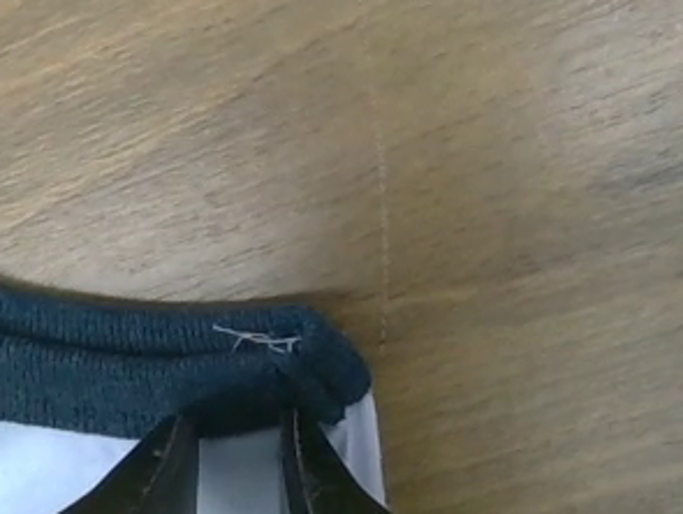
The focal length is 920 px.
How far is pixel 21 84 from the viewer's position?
149 millimetres

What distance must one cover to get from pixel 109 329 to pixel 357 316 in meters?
0.042

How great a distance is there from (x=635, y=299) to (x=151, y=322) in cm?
7.7

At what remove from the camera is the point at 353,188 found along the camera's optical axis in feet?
0.476

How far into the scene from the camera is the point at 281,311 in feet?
0.483

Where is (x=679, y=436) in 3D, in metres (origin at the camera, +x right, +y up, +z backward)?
(0.052, -0.028, -0.145)

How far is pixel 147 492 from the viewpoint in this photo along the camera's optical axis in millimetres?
104

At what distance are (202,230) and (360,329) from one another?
0.099 ft

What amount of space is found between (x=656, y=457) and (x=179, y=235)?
83 millimetres

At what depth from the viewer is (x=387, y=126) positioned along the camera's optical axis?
0.143 meters

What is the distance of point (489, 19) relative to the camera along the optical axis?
0.140m

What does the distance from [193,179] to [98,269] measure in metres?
0.023

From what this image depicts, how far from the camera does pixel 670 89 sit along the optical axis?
0.139 m

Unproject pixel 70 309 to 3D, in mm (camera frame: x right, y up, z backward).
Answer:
(-46, -9, -152)

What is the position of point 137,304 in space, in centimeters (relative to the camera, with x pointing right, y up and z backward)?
(-3.4, -0.8, -15.1)

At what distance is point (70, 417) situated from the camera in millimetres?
153

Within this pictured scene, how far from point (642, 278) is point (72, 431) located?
0.316ft

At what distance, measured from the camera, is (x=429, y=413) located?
0.148 meters
